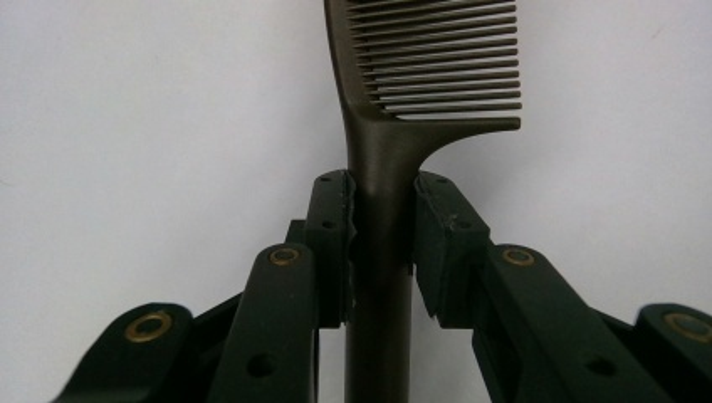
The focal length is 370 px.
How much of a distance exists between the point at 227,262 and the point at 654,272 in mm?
158

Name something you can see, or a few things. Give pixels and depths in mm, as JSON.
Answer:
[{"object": "teeth", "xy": [440, 57], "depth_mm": 97}]

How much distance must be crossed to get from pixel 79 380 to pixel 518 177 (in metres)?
0.134

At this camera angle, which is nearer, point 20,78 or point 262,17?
point 262,17

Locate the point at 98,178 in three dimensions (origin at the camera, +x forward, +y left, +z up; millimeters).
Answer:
(172, 123, 11)

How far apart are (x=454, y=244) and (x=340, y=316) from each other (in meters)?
0.029

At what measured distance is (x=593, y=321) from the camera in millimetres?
55

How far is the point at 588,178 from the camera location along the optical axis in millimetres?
130

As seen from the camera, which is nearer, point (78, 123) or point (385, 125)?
point (385, 125)

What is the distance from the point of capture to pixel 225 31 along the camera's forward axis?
0.554ft

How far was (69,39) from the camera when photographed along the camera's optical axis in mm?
188

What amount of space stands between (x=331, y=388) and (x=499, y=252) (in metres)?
0.096

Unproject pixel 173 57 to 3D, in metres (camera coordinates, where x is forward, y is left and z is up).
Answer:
(0.173, 0.087, 0.069)

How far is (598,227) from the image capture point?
0.127m

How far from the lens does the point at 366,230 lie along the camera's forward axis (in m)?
0.097

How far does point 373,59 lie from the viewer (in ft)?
0.327

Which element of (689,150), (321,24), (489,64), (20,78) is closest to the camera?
(489,64)

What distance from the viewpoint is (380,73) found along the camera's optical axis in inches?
3.89
